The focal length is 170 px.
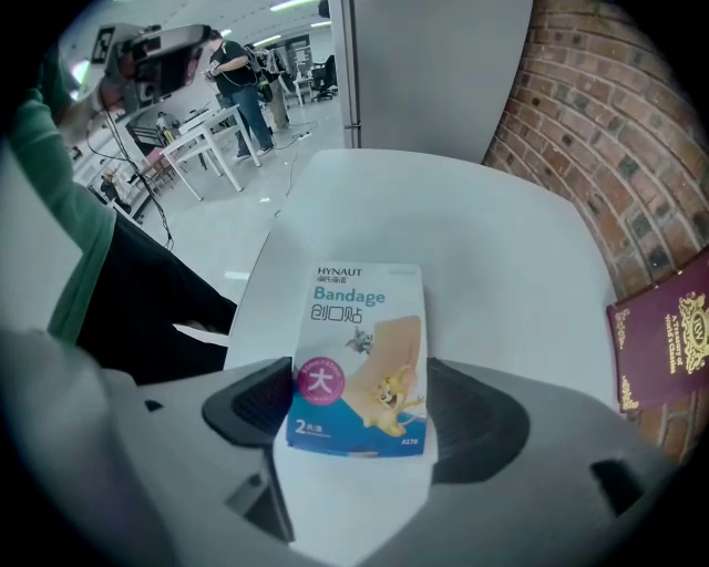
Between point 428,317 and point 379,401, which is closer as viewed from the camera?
point 379,401

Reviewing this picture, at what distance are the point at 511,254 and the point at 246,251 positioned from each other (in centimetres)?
139.5

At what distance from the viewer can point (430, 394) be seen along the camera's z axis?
70mm

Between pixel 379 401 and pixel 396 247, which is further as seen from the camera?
pixel 396 247

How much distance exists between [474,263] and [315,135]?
9.126ft

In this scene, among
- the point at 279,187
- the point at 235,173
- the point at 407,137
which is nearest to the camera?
the point at 407,137

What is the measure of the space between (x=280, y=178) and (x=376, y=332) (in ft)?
6.233

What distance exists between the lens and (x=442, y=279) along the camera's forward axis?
0.148 metres

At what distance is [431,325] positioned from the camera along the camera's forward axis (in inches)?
5.16

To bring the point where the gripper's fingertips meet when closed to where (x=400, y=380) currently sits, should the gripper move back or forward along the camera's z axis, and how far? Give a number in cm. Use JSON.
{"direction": "back", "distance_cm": 3.1}

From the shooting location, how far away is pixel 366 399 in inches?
2.78

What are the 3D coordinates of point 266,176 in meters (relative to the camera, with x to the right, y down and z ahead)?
(-0.984, -1.102, 1.528)

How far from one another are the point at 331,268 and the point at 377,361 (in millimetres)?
61

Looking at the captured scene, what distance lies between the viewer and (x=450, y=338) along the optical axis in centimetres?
12.5

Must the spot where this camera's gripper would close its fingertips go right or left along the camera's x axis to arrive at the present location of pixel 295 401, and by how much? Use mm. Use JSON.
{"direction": "left", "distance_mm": 25}

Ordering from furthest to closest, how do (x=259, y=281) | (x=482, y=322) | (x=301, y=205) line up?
1. (x=301, y=205)
2. (x=259, y=281)
3. (x=482, y=322)

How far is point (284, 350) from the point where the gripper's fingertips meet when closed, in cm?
5.8

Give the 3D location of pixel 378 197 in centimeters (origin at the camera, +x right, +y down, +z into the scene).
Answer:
(2.7, -10.0, 19.6)

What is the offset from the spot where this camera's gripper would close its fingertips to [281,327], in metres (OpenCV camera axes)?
(-0.058, -0.009, 0.029)

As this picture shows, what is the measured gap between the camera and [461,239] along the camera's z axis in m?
0.166

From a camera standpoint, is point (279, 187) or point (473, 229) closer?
point (473, 229)

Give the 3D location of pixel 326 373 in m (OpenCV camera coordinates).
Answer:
(-0.016, 0.050, 0.079)

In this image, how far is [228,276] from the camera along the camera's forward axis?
3.382ft

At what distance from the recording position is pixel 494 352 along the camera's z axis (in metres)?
0.115

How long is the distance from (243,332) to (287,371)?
0.091 m

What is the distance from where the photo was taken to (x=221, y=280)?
102.1 centimetres

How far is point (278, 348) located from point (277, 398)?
7.0 centimetres
